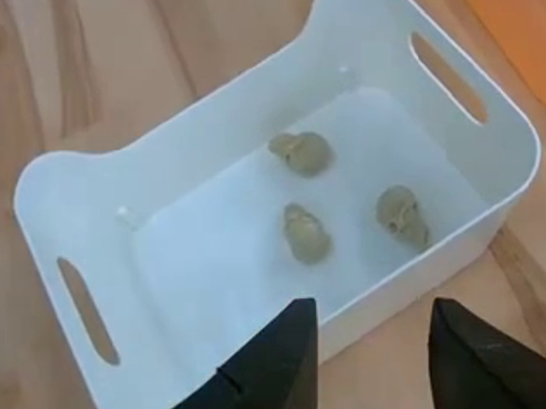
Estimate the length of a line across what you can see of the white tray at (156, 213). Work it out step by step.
Real size ≈ 19.4 cm
Opposite edges: (65, 331), (483, 72)
Apparent size = √((483 − 65)² + (331 − 72)²) = 492 px
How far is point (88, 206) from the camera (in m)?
0.277
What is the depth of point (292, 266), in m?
0.291
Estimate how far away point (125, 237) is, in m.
0.307
